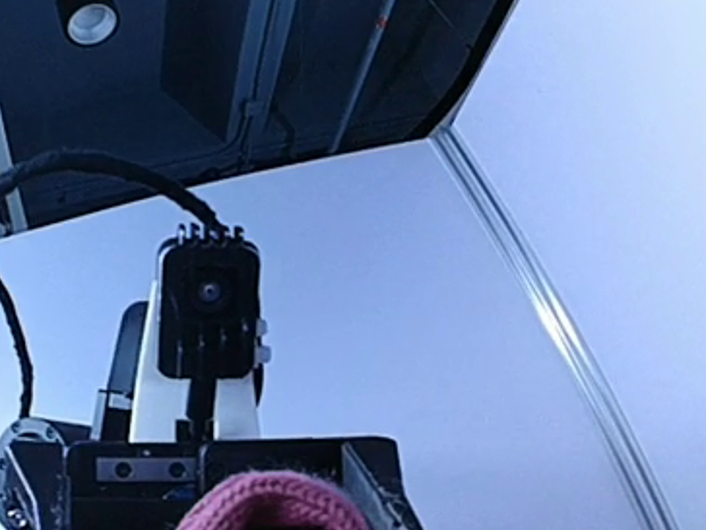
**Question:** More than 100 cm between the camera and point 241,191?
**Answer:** No.

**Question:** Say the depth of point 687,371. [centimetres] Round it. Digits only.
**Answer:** 70

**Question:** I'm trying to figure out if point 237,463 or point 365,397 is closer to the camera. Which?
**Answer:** point 237,463

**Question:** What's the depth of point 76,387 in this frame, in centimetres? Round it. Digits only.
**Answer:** 66

